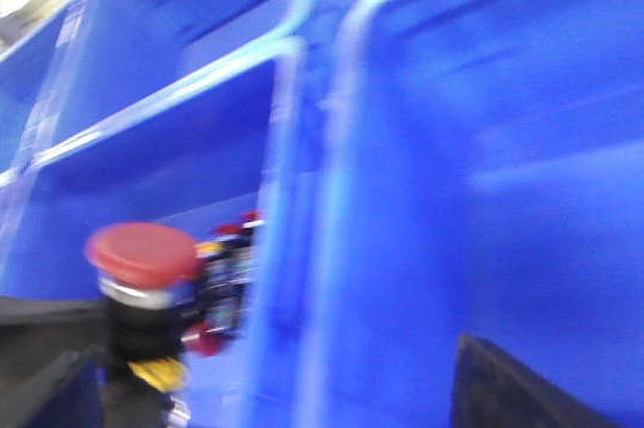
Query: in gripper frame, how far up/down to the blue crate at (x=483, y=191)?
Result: Shift 2.3 inches down.
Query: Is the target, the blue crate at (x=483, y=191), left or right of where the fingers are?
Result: Going by the photo, right.
